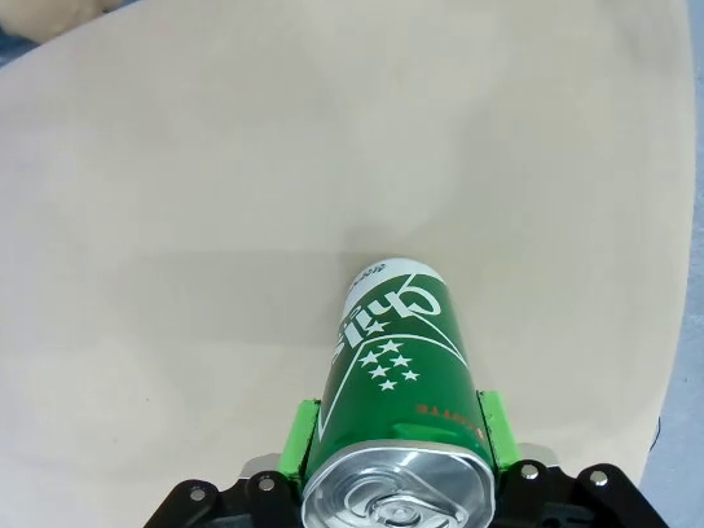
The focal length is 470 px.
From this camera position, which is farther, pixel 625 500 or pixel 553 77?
pixel 553 77

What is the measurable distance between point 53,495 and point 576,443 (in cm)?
36.6

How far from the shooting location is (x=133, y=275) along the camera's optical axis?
0.720 ft

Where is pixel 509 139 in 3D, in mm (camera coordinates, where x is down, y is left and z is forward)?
(-56, -70, 198)

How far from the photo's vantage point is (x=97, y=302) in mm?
222

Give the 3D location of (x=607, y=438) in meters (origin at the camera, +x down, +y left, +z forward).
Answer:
(0.104, -0.154, 0.242)

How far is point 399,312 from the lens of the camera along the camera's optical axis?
145mm

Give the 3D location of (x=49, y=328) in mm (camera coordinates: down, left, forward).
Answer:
(34, 168, 223)

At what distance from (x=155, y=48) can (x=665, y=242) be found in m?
0.265

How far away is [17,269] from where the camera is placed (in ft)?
0.728

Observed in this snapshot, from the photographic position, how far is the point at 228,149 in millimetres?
204

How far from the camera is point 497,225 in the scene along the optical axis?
0.211 meters

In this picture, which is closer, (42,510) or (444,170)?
(444,170)

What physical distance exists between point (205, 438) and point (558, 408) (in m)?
0.194

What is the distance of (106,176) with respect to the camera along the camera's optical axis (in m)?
0.210

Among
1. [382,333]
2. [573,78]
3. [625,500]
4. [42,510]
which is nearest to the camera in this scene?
[625,500]

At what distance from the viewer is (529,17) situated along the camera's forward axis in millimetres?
174

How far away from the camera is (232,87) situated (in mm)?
194

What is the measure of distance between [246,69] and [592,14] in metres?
0.153

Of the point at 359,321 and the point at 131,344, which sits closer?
the point at 359,321

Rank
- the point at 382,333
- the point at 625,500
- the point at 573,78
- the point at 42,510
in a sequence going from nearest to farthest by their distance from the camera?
1. the point at 625,500
2. the point at 382,333
3. the point at 573,78
4. the point at 42,510

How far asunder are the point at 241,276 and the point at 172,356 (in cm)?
5.7

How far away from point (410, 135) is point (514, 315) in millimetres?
100
